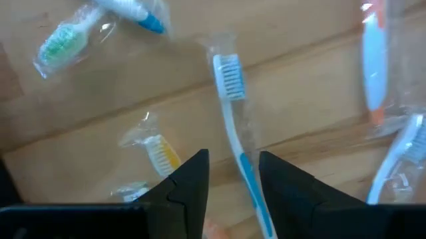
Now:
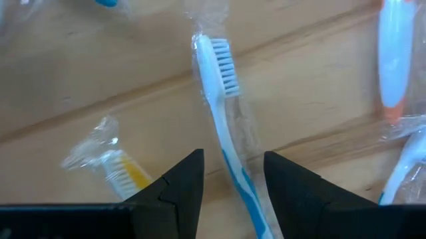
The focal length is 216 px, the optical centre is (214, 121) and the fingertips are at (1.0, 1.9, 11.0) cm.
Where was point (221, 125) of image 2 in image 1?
[229, 122]
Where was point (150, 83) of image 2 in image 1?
[181, 87]
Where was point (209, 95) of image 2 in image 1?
[221, 98]
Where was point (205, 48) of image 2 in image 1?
[216, 64]
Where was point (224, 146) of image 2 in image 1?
[231, 139]
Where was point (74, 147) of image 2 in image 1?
[126, 132]
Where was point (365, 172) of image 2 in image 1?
[357, 165]
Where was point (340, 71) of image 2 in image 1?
[331, 81]
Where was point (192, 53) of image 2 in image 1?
[211, 67]
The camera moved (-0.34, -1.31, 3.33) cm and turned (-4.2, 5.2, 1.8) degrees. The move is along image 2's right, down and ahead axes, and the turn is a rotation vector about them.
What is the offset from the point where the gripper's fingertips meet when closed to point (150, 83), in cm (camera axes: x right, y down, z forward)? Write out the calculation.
Match in image 1: (181, 87)
Lens distortion: small
Corrected for the turn = (181, 87) rotated by (4.2, -5.2, -1.8) degrees = (159, 71)
Parallax in y = 71 - 83 = -12 px
Pixels from centre = 71 - 121 = -50 px
Depth = (focal length * move down - pixels from centre * move ahead) / parallax = (216 * (-1.31) - (-50) * 3.33) / (-12) = (-282.96 - (-166.5)) / (-12) = -116.46 / (-12) = 9.7 cm
Right of the camera = (x - centre x) * depth / focal length = (150 - 214) * 9.7 / 216 = -2.9 cm
Down from the camera = (y - centre y) * depth / focal length = (83 - 121) * 9.7 / 216 = -1.7 cm
From the fingertips = (right, down, depth) - fingertips = (-2.9, -1.7, 9.7) - (1.0, 1.9, 11.0) = (-3.9, -3.6, -1.3) cm
Would the fingertips close on that exact spot? no
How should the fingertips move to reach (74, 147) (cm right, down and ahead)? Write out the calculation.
Match in image 1: (126, 132)
Lens distortion: small
Corrected for the turn = (126, 132) rotated by (4.2, -5.2, -1.8) degrees = (103, 119)
Parallax in x = 103 - 74 = 29 px
Pixels from centre = 103 - 214 = -111 px
Depth = (focal length * move right - pixels from centre * move ahead) / parallax = (216 * (-0.34) - (-111) * 3.33) / 29 = (-73.44 - (-369.63)) / 29 = 296.19 / 29 = 10.2 cm
Right of the camera = (x - centre x) * depth / focal length = (74 - 214) * 10.2 / 216 = -6.6 cm
Down from the camera = (y - centre y) * depth / focal length = (147 - 121) * 10.2 / 216 = 1.2 cm
From the fingertips = (right, down, depth) - fingertips = (-6.6, 1.2, 10.2) - (1.0, 1.9, 11.0) = (-7.6, -0.7, -0.8) cm
Would the fingertips close on that exact spot? no
